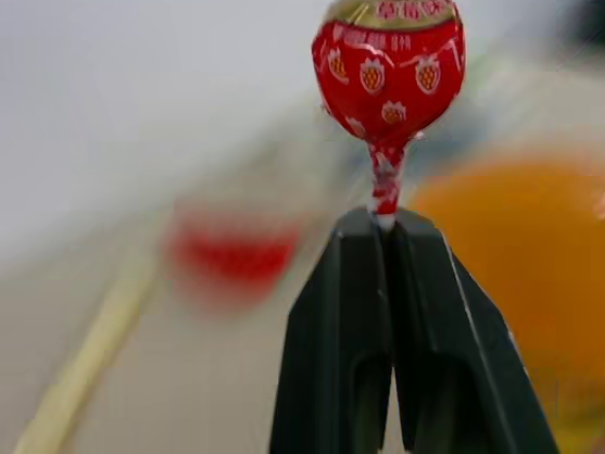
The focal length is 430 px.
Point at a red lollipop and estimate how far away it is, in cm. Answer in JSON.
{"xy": [390, 57], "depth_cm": 7.5}
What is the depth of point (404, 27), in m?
0.076
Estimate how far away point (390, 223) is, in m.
0.085
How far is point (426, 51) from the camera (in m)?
0.076
